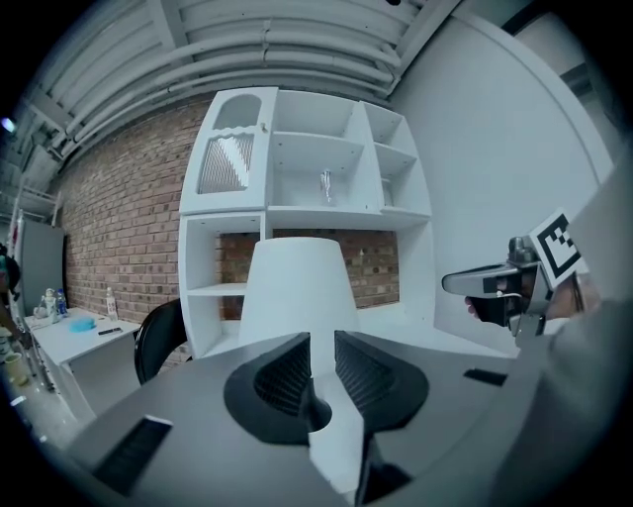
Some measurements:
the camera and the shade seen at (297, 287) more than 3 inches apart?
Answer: Yes.
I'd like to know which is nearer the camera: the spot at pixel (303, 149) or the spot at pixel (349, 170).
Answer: spot at pixel (303, 149)
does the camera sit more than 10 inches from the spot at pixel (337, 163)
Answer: Yes.
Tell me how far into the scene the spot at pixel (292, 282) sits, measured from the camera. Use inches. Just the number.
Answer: 6.6
